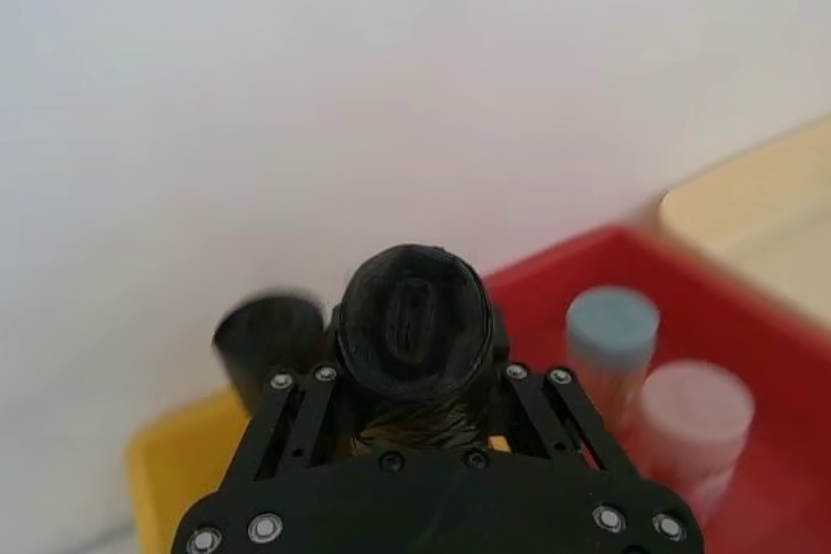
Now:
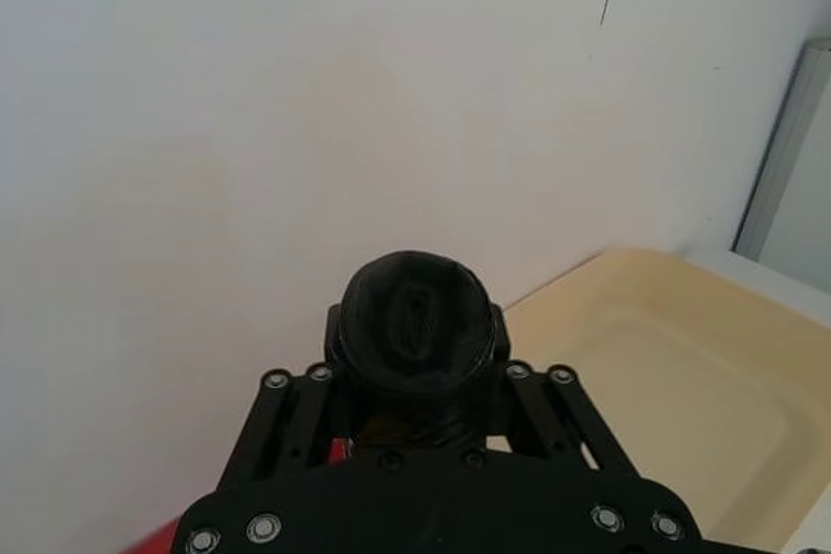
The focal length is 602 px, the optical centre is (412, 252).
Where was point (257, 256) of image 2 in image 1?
out of view
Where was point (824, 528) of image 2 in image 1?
out of view
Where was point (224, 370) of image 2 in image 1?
[544, 84]
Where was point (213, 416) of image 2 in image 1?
[531, 132]
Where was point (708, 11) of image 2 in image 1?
out of view
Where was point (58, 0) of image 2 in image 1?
out of view
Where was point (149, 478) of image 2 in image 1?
[479, 180]
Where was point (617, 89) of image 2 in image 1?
out of view
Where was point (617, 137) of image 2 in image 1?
out of view
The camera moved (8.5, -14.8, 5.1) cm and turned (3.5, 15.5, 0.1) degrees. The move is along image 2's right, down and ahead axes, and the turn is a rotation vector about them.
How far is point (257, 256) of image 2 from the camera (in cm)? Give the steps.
Match in image 1: out of view, so can't triangulate
Depth ≈ 32.1 cm
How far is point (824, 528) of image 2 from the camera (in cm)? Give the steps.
Match in image 1: out of view, so can't triangulate
Depth ≈ 45.7 cm
